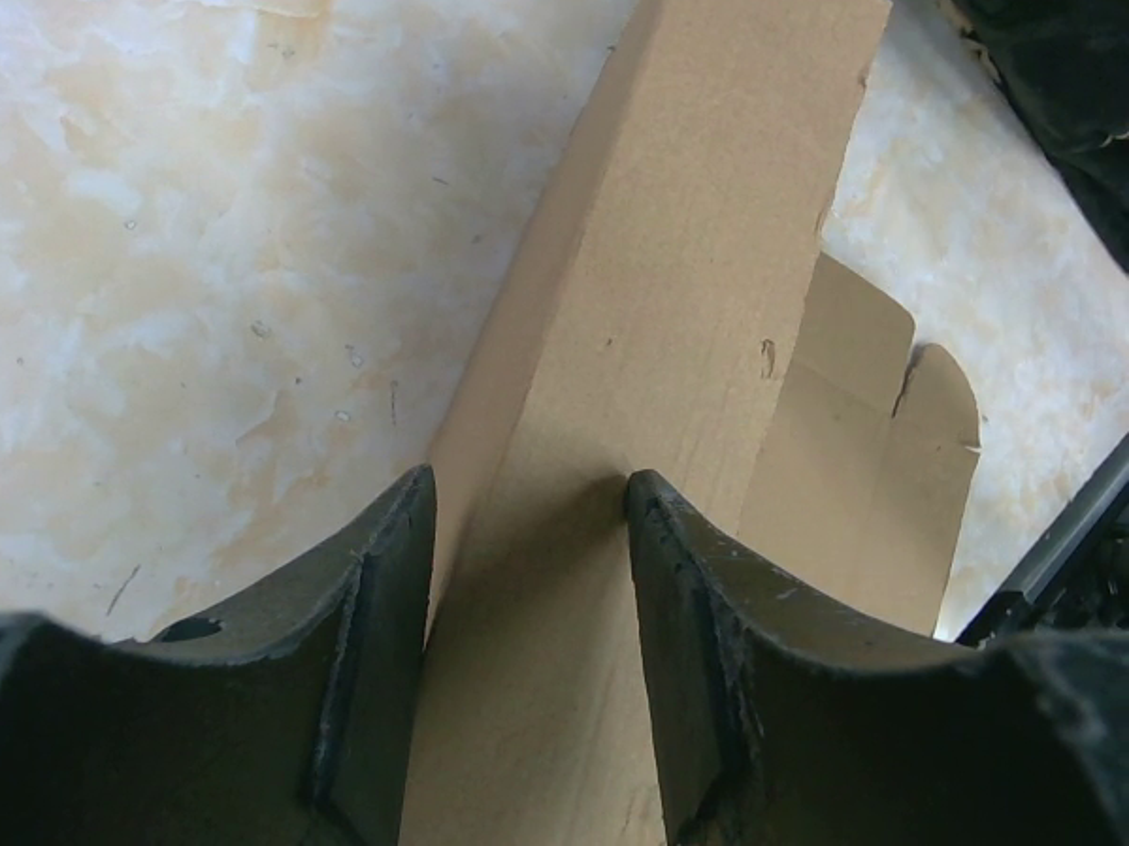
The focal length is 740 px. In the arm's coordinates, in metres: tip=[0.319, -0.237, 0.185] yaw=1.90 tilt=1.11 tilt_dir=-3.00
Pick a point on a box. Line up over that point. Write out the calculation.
Box: at (641, 345)
Spot straight below the gripper: (540, 489)
Offset right in the picture ≈ 0.020 m
Offset up in the picture ≈ 0.030 m
Picture right, in the arm's axes = (cos(yaw), sin(yaw)) = (cos(1.90), sin(1.90)) = (-0.323, 0.946)
Picture up, in the arm's axes = (-sin(yaw), cos(yaw)) = (-0.946, -0.323)
Move = offset right × picture right + offset up × picture up = 0.020 × (-0.323, 0.946) + 0.030 × (-0.946, -0.323) = (-0.035, 0.009) m
Target = tip + move = (0.319, -0.237) + (-0.035, 0.009) = (0.284, -0.228) m
Distance to move = √((-0.035)² + 0.009²) = 0.036 m
Lined up before moving (within 0.02 m)? 0.036 ≥ 0.02, so no
